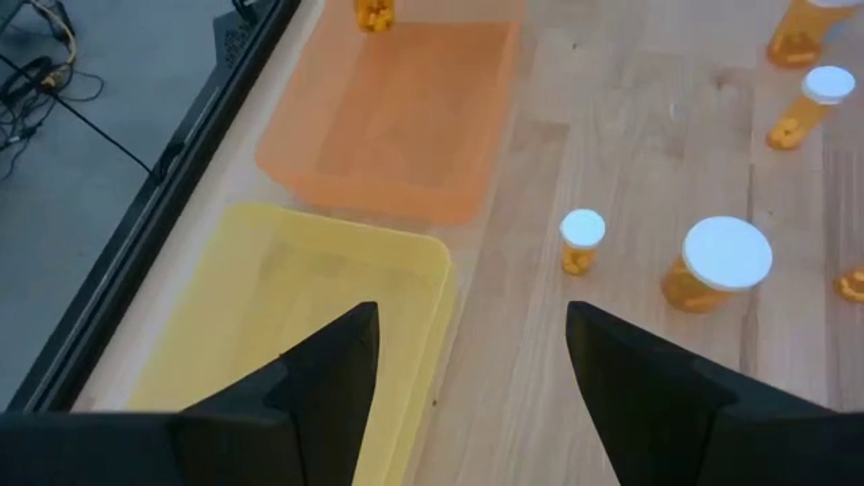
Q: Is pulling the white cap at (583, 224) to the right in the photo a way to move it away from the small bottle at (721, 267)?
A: no
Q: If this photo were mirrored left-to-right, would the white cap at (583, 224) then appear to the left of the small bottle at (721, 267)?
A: no
